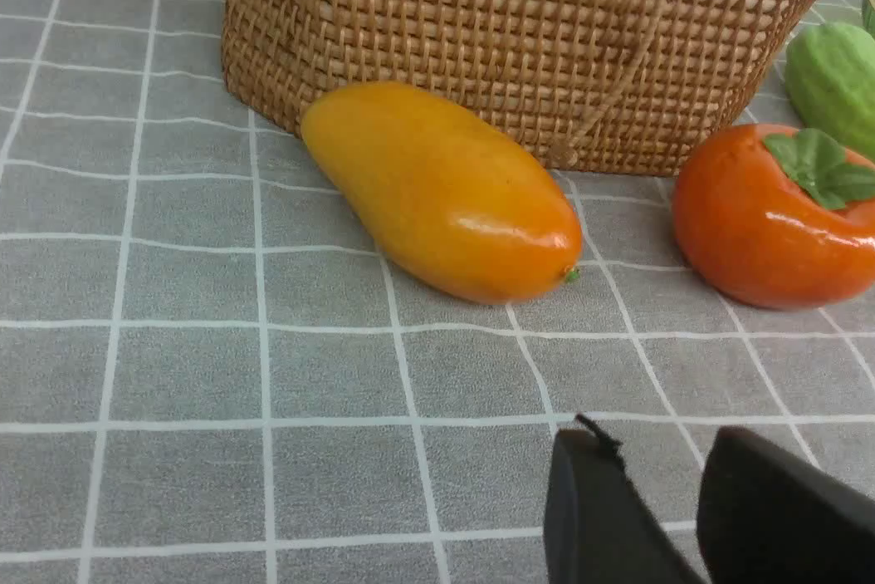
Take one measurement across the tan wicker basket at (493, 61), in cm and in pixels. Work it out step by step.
Actual size ≈ 24.7 cm
Edges: (224, 81), (761, 81)
Size in pixels = 761 - 224 = 537 px
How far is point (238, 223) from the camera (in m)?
0.312
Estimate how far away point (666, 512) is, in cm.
25.4
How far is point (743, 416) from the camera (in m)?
0.296
